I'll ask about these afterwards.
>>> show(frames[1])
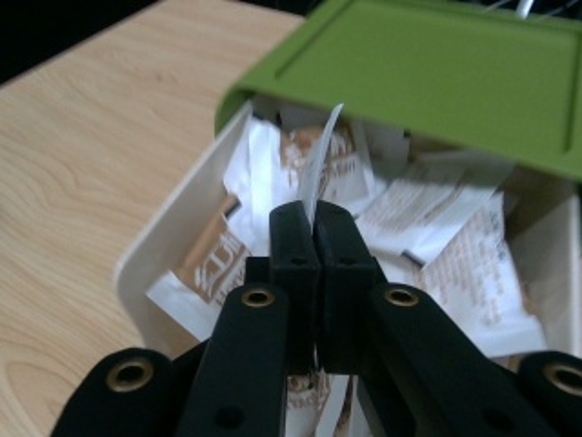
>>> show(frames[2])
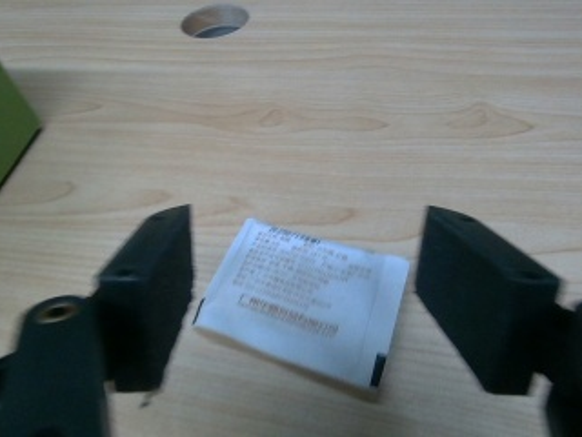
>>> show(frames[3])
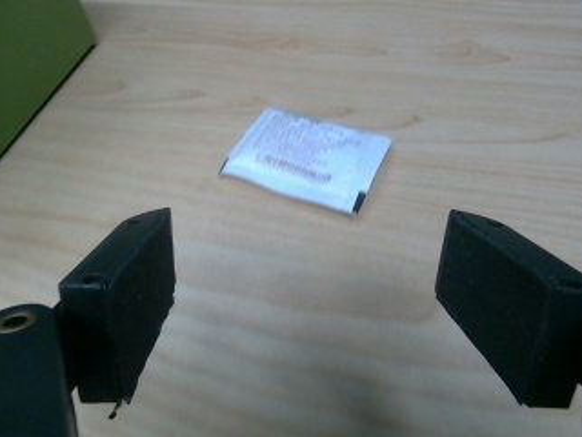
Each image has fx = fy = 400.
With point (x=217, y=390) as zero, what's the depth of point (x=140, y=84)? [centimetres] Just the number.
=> 10.1
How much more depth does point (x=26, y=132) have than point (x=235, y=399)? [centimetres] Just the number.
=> 8.0
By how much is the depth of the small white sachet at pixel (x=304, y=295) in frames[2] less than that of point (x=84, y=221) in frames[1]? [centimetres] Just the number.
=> 14.4
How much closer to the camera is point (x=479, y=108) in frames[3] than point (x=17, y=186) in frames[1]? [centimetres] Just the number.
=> 10.4
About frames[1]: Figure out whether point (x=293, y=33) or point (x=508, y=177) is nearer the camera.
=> point (x=508, y=177)
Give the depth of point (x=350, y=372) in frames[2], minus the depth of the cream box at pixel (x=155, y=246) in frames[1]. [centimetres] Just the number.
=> -2.4
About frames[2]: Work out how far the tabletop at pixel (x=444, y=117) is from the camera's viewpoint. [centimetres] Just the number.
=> 19.9
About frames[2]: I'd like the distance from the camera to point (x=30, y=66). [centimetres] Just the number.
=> 26.0
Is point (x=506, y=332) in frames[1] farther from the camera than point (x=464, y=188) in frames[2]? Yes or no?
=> No.
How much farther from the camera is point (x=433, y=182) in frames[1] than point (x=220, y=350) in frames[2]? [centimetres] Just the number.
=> 5.3
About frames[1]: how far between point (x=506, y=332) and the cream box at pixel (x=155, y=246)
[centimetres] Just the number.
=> 11.9
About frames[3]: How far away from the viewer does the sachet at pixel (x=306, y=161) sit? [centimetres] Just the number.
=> 17.9
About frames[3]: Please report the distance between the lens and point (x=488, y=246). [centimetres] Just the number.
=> 8.4
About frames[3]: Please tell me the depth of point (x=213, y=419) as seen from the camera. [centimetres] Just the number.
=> 12.1
